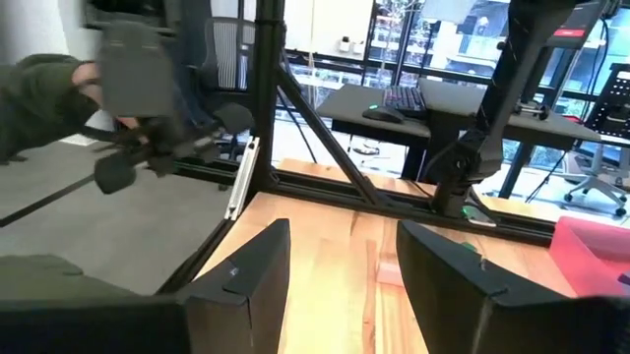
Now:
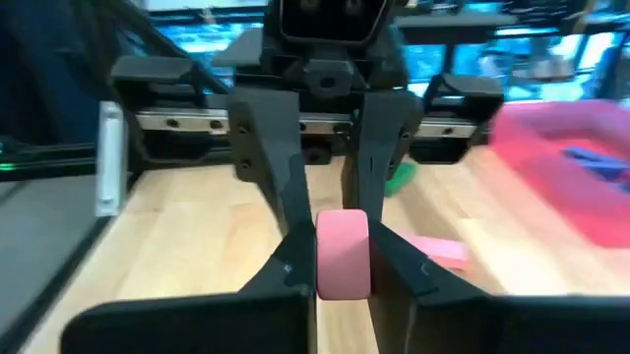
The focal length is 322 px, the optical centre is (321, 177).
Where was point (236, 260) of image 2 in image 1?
[321, 280]
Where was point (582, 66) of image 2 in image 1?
out of view
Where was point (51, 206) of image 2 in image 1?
[192, 199]
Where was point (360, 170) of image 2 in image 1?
moved
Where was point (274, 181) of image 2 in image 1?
moved
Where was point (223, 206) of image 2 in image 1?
[314, 236]
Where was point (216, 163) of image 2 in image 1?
[310, 199]
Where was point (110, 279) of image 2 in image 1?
hidden
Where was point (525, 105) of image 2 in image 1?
[588, 222]
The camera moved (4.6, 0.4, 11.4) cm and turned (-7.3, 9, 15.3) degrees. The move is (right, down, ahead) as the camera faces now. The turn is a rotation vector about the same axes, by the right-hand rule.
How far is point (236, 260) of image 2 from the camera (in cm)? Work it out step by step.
Same point in image 1: (321, 280)
Lens distortion: small
Corrected for the turn = (321, 280) rotated by (7.3, -9, -15.3) degrees = (293, 240)
Disparity in x = 293 − 236 = 57 px
Pixels from centre = 293 − 321 = -28 px
Depth = (focal length × move right − pixels from centre × move ahead) / disparity = (322 × 4.6 − (-28) × 11.4) / 57 = (1481.2 − (-319.2)) / 57 = 1800.4 / 57 = 31.6 cm
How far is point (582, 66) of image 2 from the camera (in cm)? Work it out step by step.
Same point in image 1: out of view, so can't triangulate
Depth ≈ 309.3 cm
